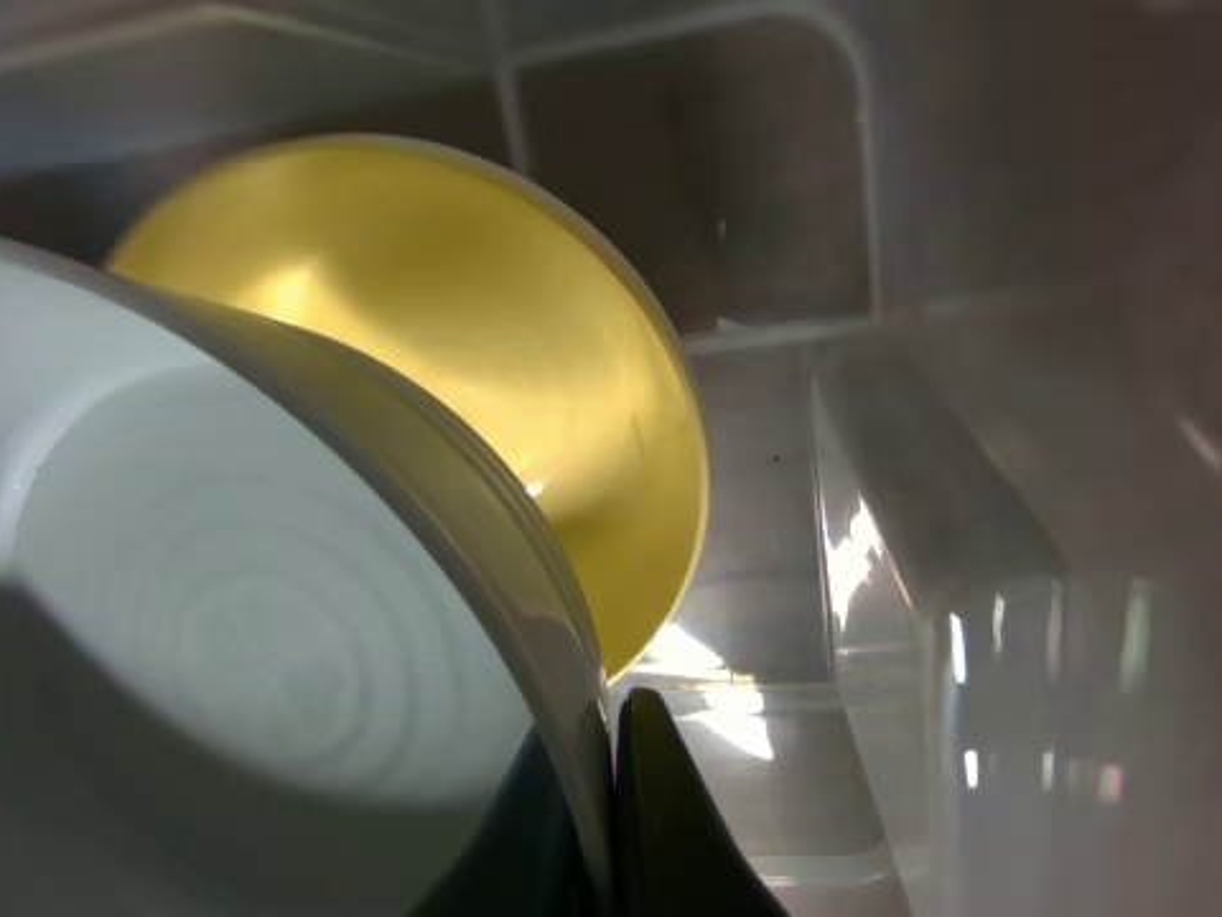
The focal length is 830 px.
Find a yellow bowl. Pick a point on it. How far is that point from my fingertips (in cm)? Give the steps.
Where the fingertips would meet: at (594, 758), depth ≈ 9.5 cm
Yellow bowl: at (380, 240), depth ≈ 15.1 cm
Forward = object depth − fingertip depth = 15.1 − 9.5 = 5.6 cm
Right of the fingertips ≈ -3.9 cm
Down from the fingertips ≈ -7.4 cm
Straight-line distance = √(forward² + right² + down²) = √(5.6² + (-3.9)² + (-7.4)²) = 10.1 cm
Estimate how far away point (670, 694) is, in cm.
24.0
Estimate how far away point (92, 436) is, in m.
0.128
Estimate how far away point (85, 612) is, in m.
0.138
